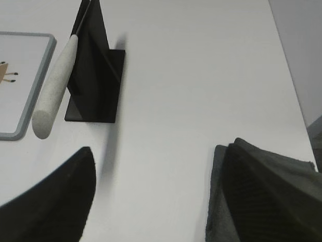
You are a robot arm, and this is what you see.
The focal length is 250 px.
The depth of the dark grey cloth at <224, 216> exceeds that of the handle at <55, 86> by 6.9 cm.
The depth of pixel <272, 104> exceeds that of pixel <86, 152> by 32.2 cm.
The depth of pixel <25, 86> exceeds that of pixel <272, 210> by 35.4 cm.
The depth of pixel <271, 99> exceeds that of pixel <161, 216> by 9.5 cm.
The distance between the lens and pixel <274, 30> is 52.1 cm.
